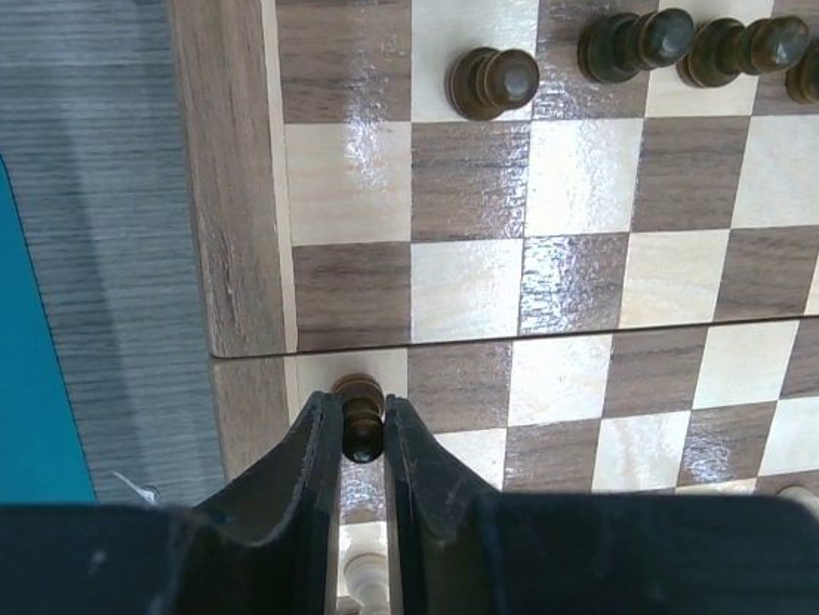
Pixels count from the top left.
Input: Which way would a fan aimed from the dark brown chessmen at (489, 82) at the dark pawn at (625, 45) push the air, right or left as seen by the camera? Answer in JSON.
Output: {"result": "right"}
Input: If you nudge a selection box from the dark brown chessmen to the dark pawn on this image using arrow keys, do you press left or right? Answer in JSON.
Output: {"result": "right"}
